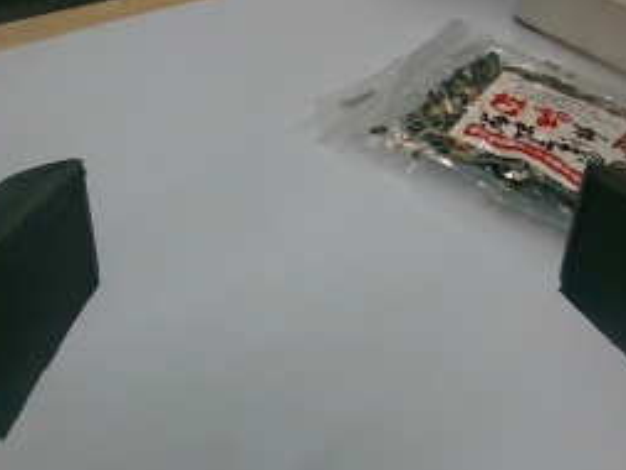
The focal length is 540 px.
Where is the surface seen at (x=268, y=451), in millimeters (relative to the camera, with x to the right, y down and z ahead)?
(-16, 78, 196)

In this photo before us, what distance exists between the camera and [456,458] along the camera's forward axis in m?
0.20

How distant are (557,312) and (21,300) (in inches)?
9.49

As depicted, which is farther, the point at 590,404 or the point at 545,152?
the point at 545,152

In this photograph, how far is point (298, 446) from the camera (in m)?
0.20

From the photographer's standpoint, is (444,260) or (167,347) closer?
(167,347)

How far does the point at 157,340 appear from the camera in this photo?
0.22 m

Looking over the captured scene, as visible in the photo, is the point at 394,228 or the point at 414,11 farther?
the point at 414,11

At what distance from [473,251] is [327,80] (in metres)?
0.17

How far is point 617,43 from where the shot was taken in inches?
15.96

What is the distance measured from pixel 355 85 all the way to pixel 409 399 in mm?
227

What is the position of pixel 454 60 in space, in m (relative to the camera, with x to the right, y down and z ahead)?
(0.100, -0.125, 0.382)

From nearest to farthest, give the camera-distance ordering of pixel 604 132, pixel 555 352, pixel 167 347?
pixel 167 347 → pixel 555 352 → pixel 604 132

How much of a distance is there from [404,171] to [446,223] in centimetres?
4.3

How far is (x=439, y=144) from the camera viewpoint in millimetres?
313

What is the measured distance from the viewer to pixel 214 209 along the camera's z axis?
0.905 feet

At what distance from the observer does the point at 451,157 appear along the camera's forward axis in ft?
1.00

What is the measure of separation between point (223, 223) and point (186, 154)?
0.06 meters

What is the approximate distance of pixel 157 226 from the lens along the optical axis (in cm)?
26.4

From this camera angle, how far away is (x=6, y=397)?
0.07 m

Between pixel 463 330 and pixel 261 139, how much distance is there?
0.520ft

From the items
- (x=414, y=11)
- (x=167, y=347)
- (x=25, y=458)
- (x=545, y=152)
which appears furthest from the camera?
(x=414, y=11)

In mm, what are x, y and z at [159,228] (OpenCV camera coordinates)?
(-76, -3, 262)
